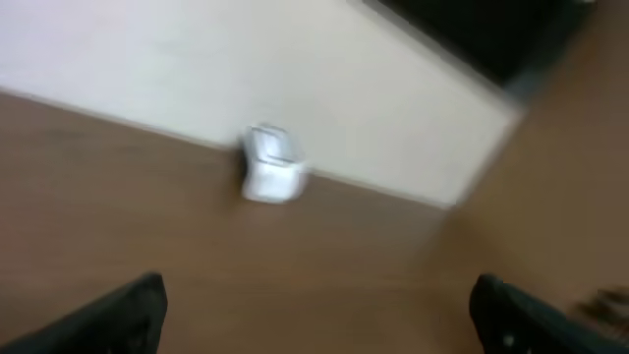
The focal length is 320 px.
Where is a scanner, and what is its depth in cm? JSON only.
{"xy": [270, 165], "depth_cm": 49.7}
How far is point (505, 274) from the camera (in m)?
0.706
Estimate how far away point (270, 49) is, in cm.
55.7
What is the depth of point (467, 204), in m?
1.005
